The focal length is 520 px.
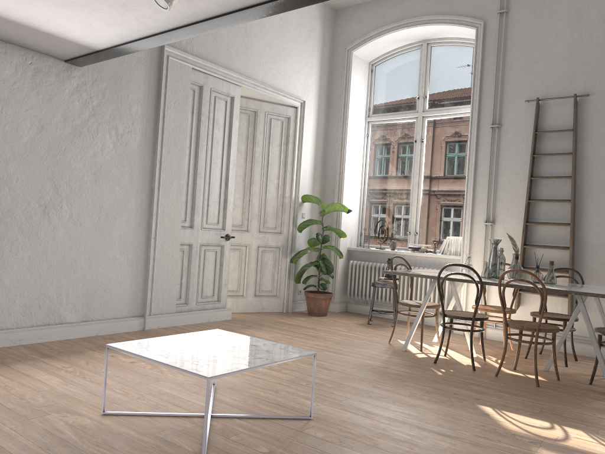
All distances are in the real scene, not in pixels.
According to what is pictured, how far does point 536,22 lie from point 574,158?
168 cm

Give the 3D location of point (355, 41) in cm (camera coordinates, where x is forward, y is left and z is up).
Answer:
(746, -75, 270)

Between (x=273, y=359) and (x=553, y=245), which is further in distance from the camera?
(x=553, y=245)

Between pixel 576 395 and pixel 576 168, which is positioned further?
pixel 576 168

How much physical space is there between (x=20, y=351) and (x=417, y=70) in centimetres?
603

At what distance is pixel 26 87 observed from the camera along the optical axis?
4.35 metres

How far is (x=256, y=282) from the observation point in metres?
6.98

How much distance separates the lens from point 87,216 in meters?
4.83

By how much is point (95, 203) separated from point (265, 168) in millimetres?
2620

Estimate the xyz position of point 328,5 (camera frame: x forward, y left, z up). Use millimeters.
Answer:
(7619, -374, 3283)

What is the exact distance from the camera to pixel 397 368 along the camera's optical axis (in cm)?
445

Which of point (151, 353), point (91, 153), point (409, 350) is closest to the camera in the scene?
point (151, 353)

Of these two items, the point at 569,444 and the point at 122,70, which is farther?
the point at 122,70

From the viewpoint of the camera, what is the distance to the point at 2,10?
3562 mm

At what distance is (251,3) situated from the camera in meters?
3.18

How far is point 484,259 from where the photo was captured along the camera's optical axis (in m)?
6.21

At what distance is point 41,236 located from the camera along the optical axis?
4.51 meters

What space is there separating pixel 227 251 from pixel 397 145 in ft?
9.91

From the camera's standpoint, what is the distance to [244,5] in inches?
126

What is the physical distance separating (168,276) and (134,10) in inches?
115

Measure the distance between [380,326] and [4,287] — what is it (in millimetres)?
4149

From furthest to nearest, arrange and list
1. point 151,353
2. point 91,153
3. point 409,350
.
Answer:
1. point 409,350
2. point 91,153
3. point 151,353

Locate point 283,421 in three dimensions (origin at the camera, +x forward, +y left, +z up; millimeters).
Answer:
(3013, 110, -1093)
